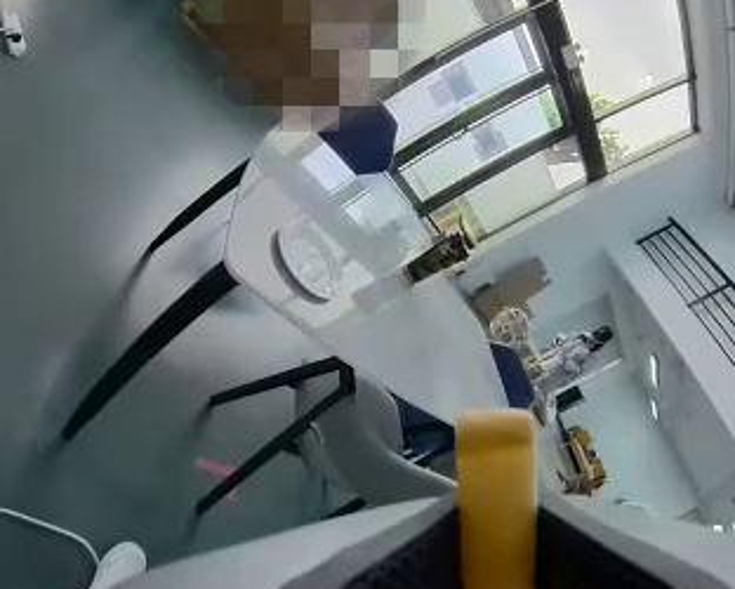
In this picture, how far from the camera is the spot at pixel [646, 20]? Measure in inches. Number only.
112.8

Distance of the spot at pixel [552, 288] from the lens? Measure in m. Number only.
5.160

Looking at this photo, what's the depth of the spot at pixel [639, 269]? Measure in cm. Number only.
418.0

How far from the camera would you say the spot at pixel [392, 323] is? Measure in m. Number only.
0.798

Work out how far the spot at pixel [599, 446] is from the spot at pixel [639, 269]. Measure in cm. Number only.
411.0

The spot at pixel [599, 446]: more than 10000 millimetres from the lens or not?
no

